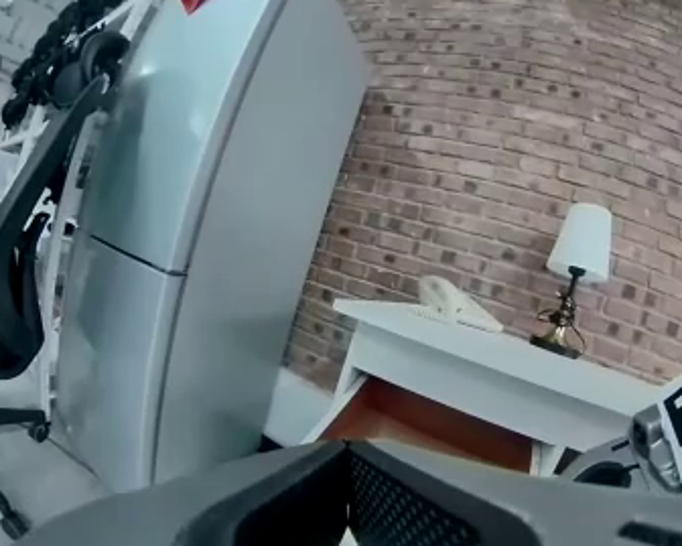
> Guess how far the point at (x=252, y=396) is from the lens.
Maybe 92.0 centimetres.
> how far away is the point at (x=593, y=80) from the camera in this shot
Around 75.7 centimetres.
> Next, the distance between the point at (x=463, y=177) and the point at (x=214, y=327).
83.9 centimetres or so.
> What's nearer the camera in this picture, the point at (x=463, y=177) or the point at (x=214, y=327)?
The point at (x=214, y=327).
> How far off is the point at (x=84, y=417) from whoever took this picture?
Approximately 64.4 centimetres.
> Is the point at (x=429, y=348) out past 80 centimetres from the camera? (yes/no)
no
